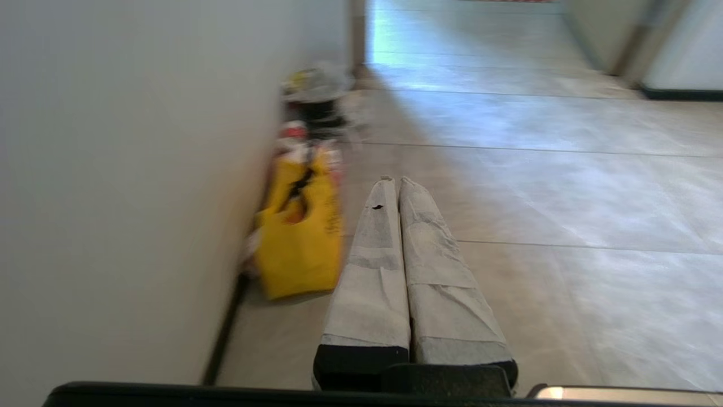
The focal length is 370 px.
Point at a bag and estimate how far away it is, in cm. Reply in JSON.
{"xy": [300, 232], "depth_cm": 69.3}
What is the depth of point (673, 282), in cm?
90.2
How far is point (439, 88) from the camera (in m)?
1.56
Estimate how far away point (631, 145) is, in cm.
128.6
